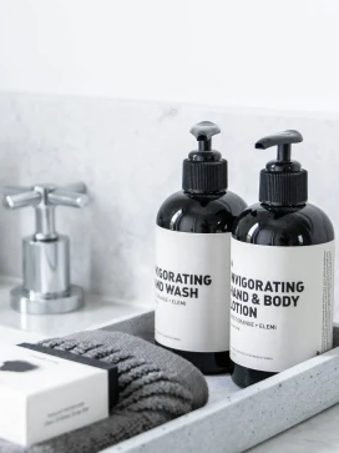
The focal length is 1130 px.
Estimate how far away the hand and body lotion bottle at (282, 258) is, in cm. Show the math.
Opposite edges: (282, 132), (282, 372)
Physical size: about 15.4 cm
Size in pixels = 372 - 132 = 240 px
Depth = focal length * physical size / size in pixels = 1130 * 15.4 / 240 = 72.5 cm
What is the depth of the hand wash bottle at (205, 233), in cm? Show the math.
Opposite edges: (210, 122), (186, 359)
Physical size: about 16.6 cm
Size in pixels = sqrt((210 - 186)^2 + (359 - 122)^2) = 238 px
Depth = focal length * physical size / size in pixels = 1130 * 16.6 / 238 = 78.8 cm
